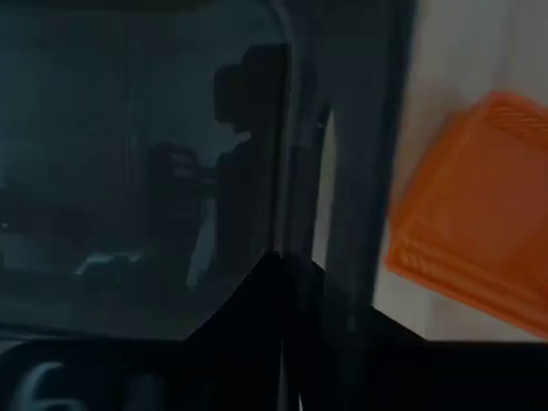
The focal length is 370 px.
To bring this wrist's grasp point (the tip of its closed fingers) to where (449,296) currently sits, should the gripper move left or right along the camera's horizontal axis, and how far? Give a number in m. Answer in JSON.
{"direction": "right", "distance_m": 0.102}

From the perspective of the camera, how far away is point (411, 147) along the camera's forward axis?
254 millimetres

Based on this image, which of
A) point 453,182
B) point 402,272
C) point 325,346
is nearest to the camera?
point 325,346

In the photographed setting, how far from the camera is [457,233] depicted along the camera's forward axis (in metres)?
0.27

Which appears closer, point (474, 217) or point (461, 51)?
point (461, 51)

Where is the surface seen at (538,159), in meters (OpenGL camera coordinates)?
(0.174, 0.031, -0.253)

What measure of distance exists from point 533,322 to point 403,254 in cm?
8.9

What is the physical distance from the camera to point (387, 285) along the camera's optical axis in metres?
0.29

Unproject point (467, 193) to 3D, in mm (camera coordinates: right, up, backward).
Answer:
(133, 8, -262)

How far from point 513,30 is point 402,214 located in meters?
0.13

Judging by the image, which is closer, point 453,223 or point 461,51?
point 461,51

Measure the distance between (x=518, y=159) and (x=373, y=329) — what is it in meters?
0.24

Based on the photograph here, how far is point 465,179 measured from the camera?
25.9cm

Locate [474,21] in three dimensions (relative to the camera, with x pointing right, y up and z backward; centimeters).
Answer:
(12.0, 11.1, -22.8)

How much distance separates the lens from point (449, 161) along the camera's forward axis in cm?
20.6

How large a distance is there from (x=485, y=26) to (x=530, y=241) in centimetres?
15.1

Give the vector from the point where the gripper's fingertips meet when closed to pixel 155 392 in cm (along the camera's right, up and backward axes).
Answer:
(-1.5, 0.3, 7.6)

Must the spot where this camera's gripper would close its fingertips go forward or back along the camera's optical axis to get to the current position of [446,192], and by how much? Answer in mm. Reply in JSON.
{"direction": "forward", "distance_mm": 153}

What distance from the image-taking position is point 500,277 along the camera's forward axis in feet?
0.90

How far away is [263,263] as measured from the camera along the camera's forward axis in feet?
0.32

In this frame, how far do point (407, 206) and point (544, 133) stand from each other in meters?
0.08

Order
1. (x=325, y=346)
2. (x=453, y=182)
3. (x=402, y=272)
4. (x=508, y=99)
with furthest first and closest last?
(x=453, y=182) → (x=402, y=272) → (x=508, y=99) → (x=325, y=346)

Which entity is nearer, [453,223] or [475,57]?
[475,57]

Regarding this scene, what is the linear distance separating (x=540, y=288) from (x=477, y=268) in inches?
1.89

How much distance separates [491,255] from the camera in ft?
0.91

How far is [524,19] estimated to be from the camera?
0.744ft

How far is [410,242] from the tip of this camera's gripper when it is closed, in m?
0.18
